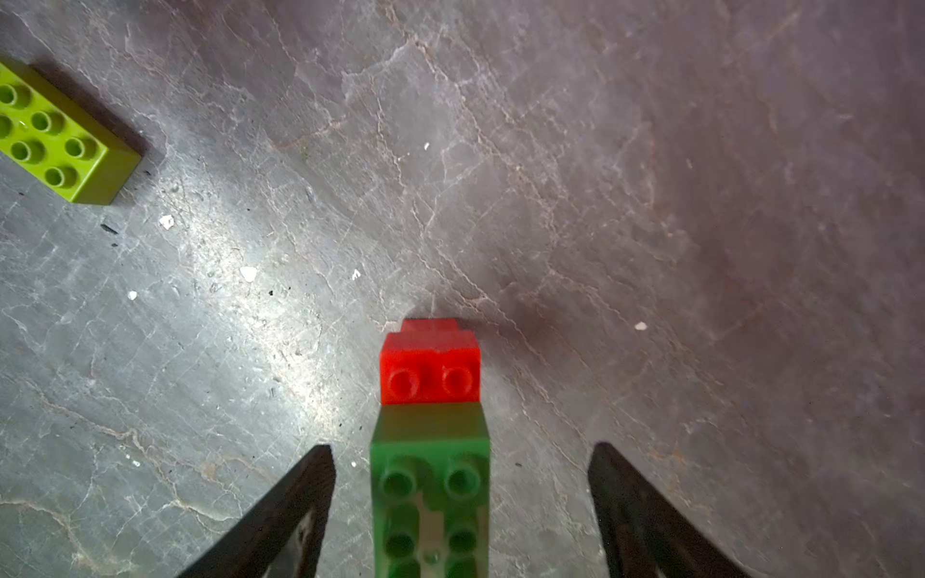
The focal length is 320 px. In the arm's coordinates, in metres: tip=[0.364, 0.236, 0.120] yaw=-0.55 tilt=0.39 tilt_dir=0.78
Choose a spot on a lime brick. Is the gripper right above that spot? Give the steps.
Lime brick: at (429, 446)
Spot straight below the gripper: (460, 467)
Error right in the picture ≈ -0.010 m
Error up in the picture ≈ 0.012 m
Picture right, in the arm's axes = (cos(yaw), sin(yaw)) = (cos(-0.55), sin(-0.55)) = (0.853, -0.523)
Picture up, in the arm's axes = (-sin(yaw), cos(yaw)) = (0.523, 0.853)
Move = error right · picture right + error up · picture up = -0.010 · (0.853, -0.523) + 0.012 · (0.523, 0.853) = (-0.002, 0.015) m
Goal = tip + move = (0.364, 0.236) + (-0.002, 0.015) = (0.362, 0.251) m
Length of the move = √((-0.002)² + 0.015²) = 0.015 m
Lined up (within 0.02 m)? 0.015 < 0.02, so yes
